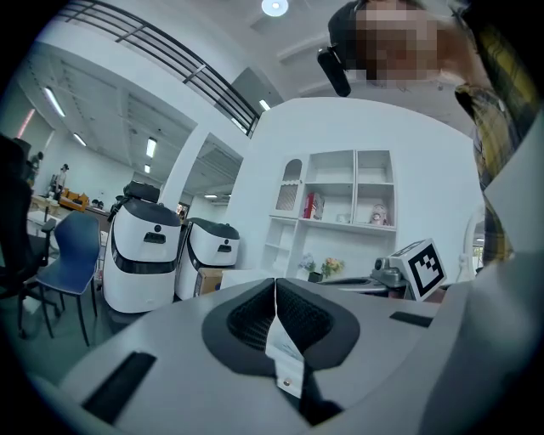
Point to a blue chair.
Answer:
(70, 251)

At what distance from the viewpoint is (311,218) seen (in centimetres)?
100.2

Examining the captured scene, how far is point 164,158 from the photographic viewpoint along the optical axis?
2.80 meters

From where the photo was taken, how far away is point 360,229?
794mm

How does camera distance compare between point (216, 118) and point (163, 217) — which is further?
point (216, 118)

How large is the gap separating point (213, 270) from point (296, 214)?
79.6 centimetres

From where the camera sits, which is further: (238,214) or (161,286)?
(238,214)

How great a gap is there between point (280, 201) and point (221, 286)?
0.82 meters

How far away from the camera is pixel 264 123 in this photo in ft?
7.18

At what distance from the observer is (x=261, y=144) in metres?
2.01

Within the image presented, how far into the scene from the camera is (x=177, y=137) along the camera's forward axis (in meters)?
2.02

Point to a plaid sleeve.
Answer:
[501,127]

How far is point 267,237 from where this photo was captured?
3.693ft

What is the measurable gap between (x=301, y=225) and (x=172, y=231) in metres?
1.04

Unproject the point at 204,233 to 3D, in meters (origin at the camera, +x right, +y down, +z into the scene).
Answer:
(-0.638, 0.165, 1.103)

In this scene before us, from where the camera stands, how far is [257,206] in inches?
64.39

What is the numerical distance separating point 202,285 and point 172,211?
61.2cm

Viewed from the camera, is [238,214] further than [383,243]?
Yes

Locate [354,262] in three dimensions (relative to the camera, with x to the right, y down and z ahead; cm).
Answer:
(63.1, 37.2, 87.3)
